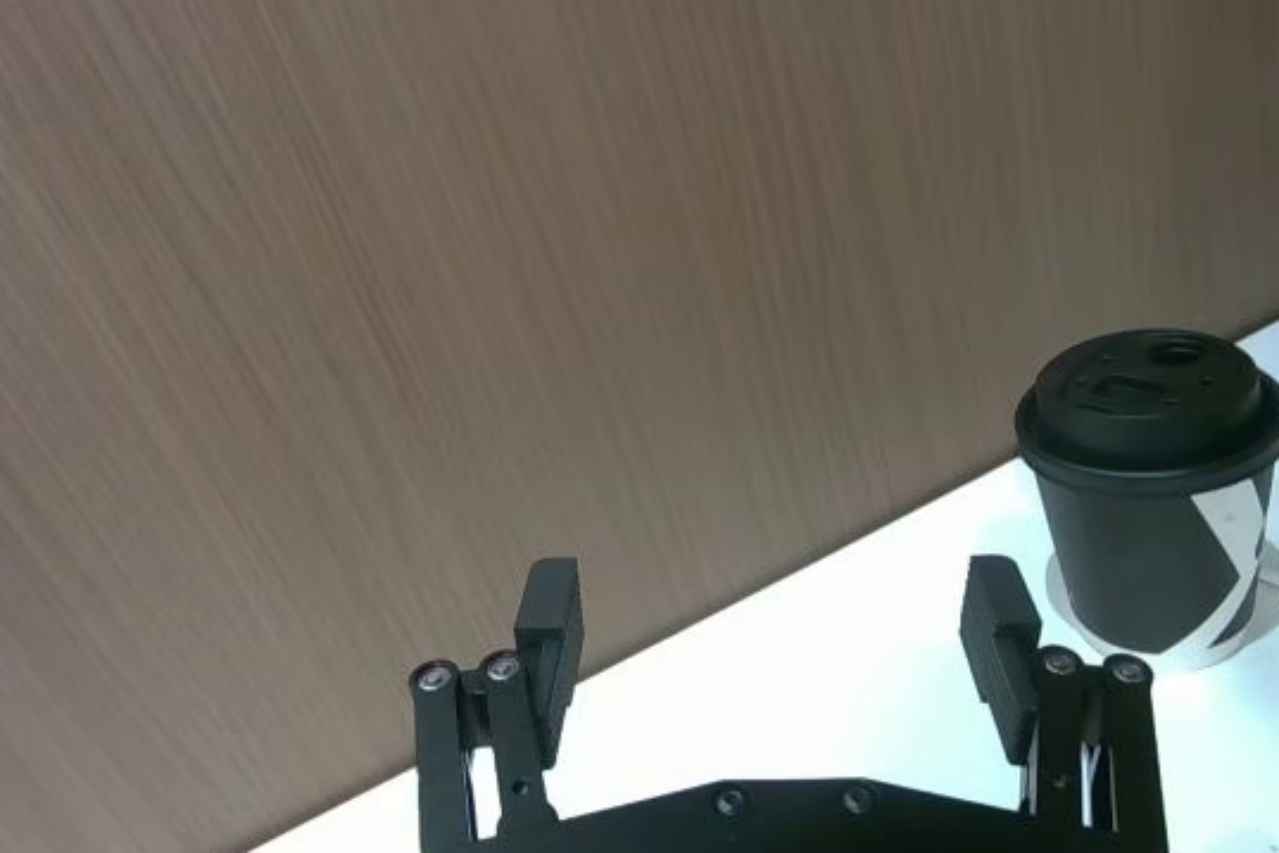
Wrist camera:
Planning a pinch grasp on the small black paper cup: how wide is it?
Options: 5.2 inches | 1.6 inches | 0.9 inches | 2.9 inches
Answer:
2.9 inches
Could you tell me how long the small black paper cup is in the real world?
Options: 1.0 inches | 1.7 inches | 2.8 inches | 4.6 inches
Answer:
4.6 inches
